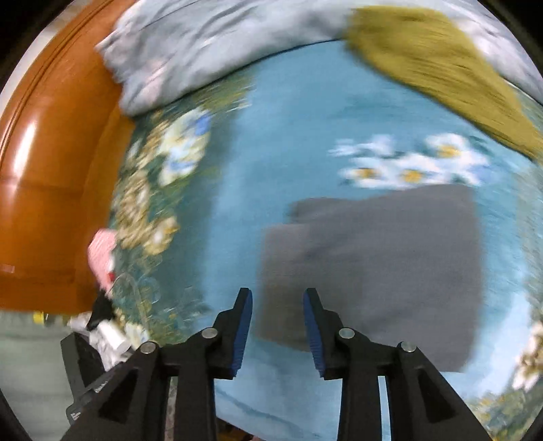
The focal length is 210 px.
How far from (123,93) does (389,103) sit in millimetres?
816

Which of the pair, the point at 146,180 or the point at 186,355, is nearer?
the point at 186,355

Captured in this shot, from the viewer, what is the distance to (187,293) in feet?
1.266

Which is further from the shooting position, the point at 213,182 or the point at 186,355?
the point at 213,182

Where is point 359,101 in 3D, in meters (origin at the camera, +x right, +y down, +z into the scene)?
(0.134, -0.212, 0.256)

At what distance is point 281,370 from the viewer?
0.290 meters

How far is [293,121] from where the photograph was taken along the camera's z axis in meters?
0.304

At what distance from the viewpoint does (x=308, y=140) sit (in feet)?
0.956

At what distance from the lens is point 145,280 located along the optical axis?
17.44 inches

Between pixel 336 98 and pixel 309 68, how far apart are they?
0.363 ft

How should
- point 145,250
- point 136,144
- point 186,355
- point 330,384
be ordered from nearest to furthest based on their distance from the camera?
point 186,355 < point 330,384 < point 145,250 < point 136,144

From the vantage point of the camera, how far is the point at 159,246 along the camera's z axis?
0.425 meters

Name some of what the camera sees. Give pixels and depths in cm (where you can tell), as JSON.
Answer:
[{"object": "blue floral bedspread", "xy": [298, 119], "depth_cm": 30.1}, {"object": "grey garment", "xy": [373, 268]}, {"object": "pale quilt", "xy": [210, 44]}, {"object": "olive-green garment", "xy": [430, 64]}]

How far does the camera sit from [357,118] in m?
0.257

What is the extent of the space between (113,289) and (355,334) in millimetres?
720

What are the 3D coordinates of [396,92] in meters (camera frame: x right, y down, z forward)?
(0.196, -0.231, 0.228)

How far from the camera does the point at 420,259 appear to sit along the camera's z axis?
7.87 inches

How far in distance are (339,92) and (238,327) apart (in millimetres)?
358
